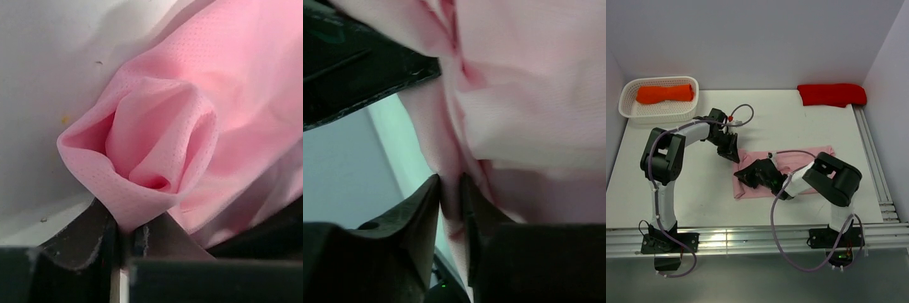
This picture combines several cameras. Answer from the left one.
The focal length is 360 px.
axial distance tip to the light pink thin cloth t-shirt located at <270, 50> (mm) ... 51
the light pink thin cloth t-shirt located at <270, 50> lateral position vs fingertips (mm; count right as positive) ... 58
